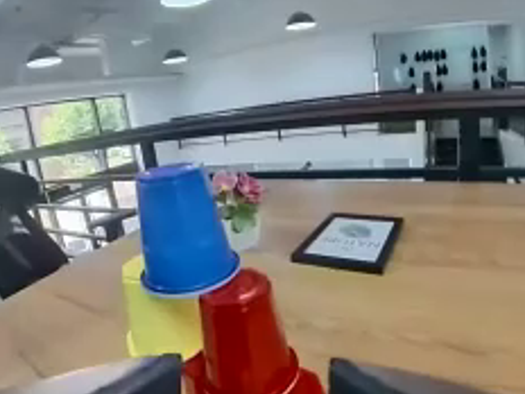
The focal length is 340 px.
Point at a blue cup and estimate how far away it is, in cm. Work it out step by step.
Location: (191, 259)
Opposite edges: (183, 166), (192, 292)
Span in pixels = sqrt((192 - 183)^2 + (292 - 166)^2) = 126 px
Real span: about 8.2 cm
Distance from the camera = focal length * real span / span in pixels = 340 * 8.2 / 126 = 22.1 cm
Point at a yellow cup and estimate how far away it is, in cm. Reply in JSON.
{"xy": [161, 327], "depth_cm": 25.3}
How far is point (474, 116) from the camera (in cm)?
84.5
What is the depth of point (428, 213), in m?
0.665
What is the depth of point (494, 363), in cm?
28.0
